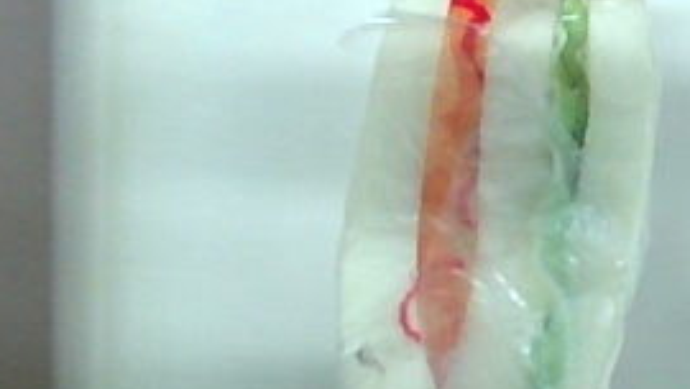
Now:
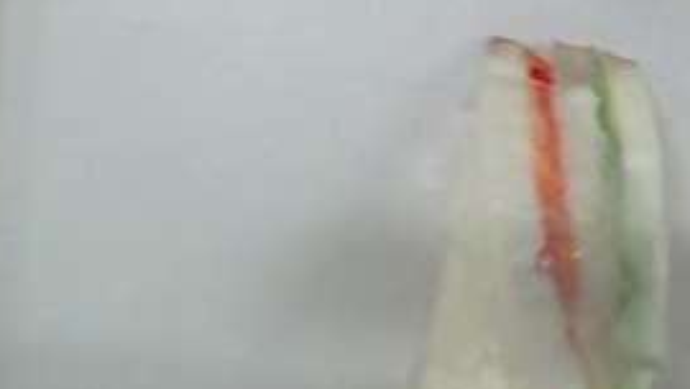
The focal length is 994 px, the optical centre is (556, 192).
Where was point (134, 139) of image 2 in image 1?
[309, 146]
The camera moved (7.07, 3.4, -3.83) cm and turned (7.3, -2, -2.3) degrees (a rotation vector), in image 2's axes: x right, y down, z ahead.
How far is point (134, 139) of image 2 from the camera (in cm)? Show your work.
In image 1: (309, 146)
Lens distortion: small
Corrected for the turn = (309, 146) rotated by (-7.3, 2, 2.3) degrees = (345, 264)
Shift in x = 345 - 134 = 211 px
Pixels from centre = 345 - 556 = -211 px
Depth = (focal length * move right - pixels from centre * move ahead) / shift = (994 * 7.07 - (-211) * (-3.83)) / 211 = (7027.58 - 808.13) / 211 = 6219.45 / 211 = 29.5 cm
